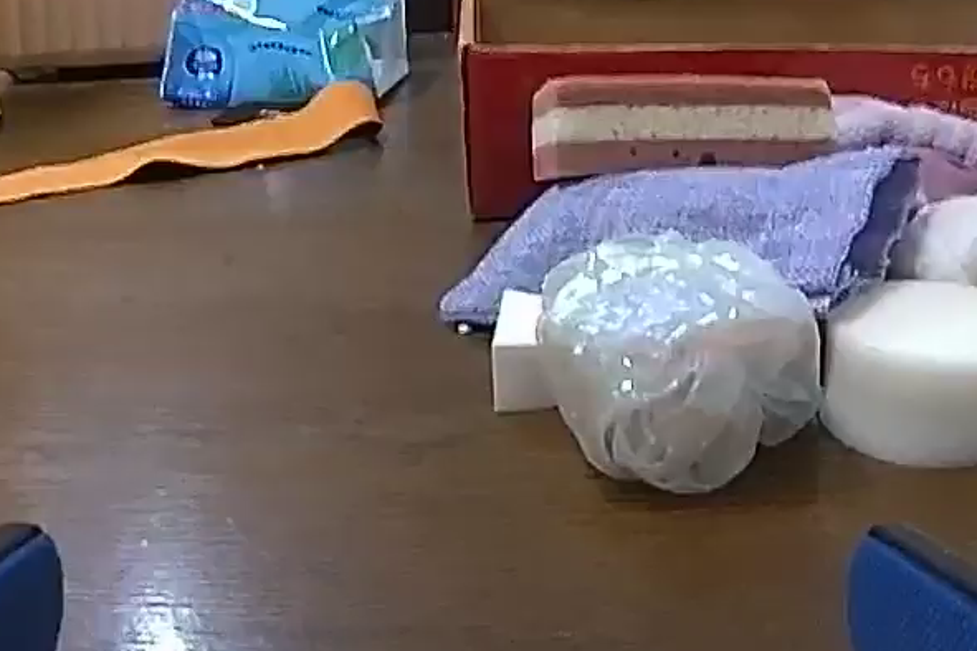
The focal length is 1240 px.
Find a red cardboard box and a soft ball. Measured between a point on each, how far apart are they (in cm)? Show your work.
Red cardboard box: pixel (501, 133), depth ≈ 47.8 cm
Soft ball: pixel (670, 362), depth ≈ 27.4 cm
Gap in the image plane ≈ 7.4 cm
Depth gap = 47.8 - 27.4 = 20.4 cm
Distance = √(gap in the image plane² + depth gap²) = √(7.4² + 20.4²) = 21.7 cm
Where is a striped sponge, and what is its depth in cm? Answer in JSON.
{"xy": [678, 119], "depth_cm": 40.2}
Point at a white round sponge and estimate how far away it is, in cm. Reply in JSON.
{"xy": [929, 370], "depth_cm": 28.9}
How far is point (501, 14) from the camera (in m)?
0.681
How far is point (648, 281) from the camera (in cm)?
29.1
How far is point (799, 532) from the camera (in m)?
0.270
